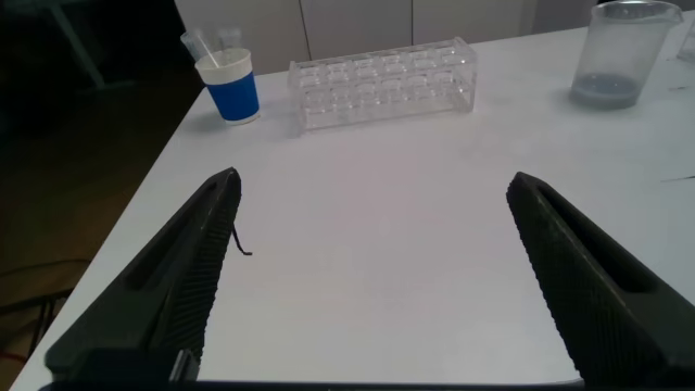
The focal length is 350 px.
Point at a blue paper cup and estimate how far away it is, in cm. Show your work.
Position in the image: (228, 76)
Edges: (221, 51), (233, 124)
Apparent size = sqrt((233 - 221)**2 + (124 - 51)**2) = 74 px
Real size ~ 10.2 cm
Depth = focal length * real size / apparent size = 350 * 10.2 / 74 = 48.2 cm
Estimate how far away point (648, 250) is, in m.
0.276
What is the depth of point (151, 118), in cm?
247.7
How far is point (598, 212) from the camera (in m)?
0.311
